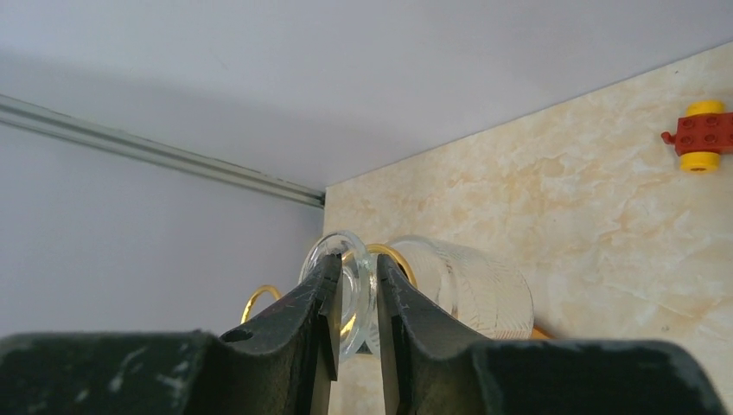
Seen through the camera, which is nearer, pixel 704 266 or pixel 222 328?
pixel 704 266

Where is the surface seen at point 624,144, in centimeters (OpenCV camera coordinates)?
(27.6, -7.0, 39.6)

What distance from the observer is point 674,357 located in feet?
0.106

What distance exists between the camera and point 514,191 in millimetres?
478

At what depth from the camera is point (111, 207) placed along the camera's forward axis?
0.576 metres

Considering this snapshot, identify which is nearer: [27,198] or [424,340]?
[424,340]

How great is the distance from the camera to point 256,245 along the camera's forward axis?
73.2cm

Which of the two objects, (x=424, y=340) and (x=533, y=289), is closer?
(x=424, y=340)

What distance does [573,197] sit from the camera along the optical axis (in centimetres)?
42.3

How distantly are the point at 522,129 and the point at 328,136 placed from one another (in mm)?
281

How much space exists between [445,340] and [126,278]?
643 millimetres

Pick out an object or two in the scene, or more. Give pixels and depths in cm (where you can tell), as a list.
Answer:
- red toy brick (702, 134): 32.7 cm
- bowl (471, 290)

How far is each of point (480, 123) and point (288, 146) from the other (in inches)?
12.10

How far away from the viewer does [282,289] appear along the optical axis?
754 mm

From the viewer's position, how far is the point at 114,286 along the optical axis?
1.850 ft

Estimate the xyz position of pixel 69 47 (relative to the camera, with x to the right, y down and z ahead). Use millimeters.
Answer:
(-323, -177, 401)

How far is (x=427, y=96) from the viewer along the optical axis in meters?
0.471

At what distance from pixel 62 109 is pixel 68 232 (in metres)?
0.176
